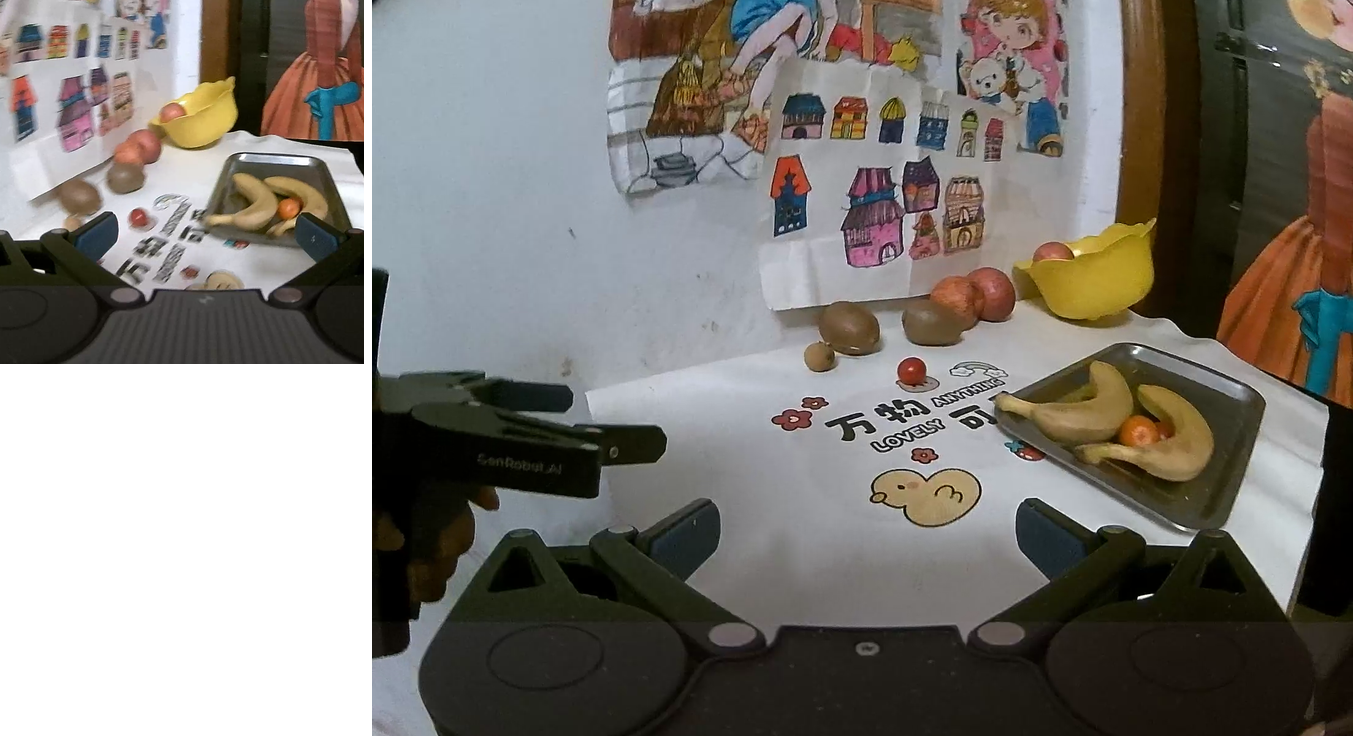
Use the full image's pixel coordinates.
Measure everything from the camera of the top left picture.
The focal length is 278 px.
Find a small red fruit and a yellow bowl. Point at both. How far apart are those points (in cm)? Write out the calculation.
Small red fruit: at (139, 217), depth: about 34.5 cm
Yellow bowl: at (204, 120), depth: about 58.1 cm
Gap in the image plane: about 16.9 cm
Depth gap = 58.1 - 34.5 = 23.6 cm
Straight-line distance = sqrt(gap in the image plane^2 + depth gap^2) = sqrt(16.9^2 + 23.6^2) = 29.0 cm
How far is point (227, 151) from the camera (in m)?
0.65
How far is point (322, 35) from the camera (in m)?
0.93
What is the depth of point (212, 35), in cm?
74.5
